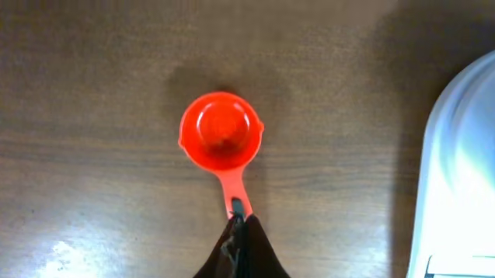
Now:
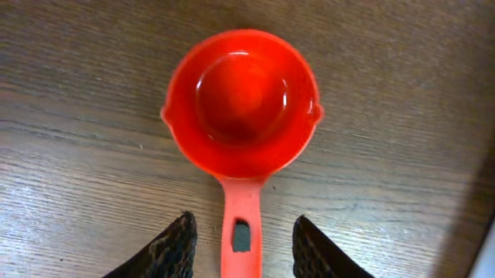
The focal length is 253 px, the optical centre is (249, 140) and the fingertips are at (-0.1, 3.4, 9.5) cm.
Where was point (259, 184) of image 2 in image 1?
[240, 171]
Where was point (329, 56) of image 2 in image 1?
[272, 89]
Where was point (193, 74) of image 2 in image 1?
[192, 119]
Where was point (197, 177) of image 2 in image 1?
[207, 176]
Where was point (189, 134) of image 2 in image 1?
[196, 151]
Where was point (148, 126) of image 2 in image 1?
[176, 150]
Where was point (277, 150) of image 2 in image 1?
[247, 151]
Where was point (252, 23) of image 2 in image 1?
[224, 80]
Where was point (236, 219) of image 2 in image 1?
[231, 197]
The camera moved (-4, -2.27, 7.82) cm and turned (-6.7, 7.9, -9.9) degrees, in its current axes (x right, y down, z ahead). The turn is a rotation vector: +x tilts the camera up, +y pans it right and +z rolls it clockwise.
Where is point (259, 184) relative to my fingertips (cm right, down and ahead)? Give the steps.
Same point in image 1: (240, 171)
Lens distortion: small
Corrected for the turn = (240, 171) rotated by (6.7, -7.9, 9.9) degrees = (202, 137)
Shift in x = 202 - 259 = -57 px
Pixels from centre = 202 - 249 = -47 px
Depth = (focal length * move right - pixels from centre * move ahead) / shift = (253 * (-4) - (-47) * 7.82) / (-57) = (-1012 - (-367.54)) / (-57) = -644.46 / (-57) = 11.3 cm
Right of the camera = (x - centre x) * depth / focal length = (259 - 249) * 11.3 / 253 = 0.4 cm
Down from the camera = (y - centre y) * depth / focal length = (184 - 140) * 11.3 / 253 = 2.0 cm
From the fingertips = (right, down, depth) - fingertips = (0.4, 2.0, 11.3) - (-0.1, 3.4, 9.5) = (0.5, -1.4, 1.8) cm
Would closing now pinch that exact spot? no
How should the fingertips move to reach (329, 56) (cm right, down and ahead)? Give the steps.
Same point in image 1: (272, 89)
Lens distortion: small
Corrected for the turn = (272, 89) rotated by (6.7, -7.9, 9.9) degrees = (249, 60)
Shift in x = 249 - 329 = -80 px
Pixels from centre = 249 - 249 = 0 px
Depth = (focal length * move right - pixels from centre * move ahead) / shift = (253 * (-4) - 0 * 7.82) / (-80) = (-1012 - 0) / (-80) = -1012 / (-80) = 12.7 cm
Right of the camera = (x - centre x) * depth / focal length = (329 - 249) * 12.7 / 253 = 4.0 cm
Down from the camera = (y - centre y) * depth / focal length = (56 - 140) * 12.7 / 253 = -4.2 cm
From the fingertips = (right, down, depth) - fingertips = (4.0, -4.2, 12.7) - (-0.1, 3.4, 9.5) = (4.1, -7.6, 3.2) cm
Would closing now pinch that exact spot? no
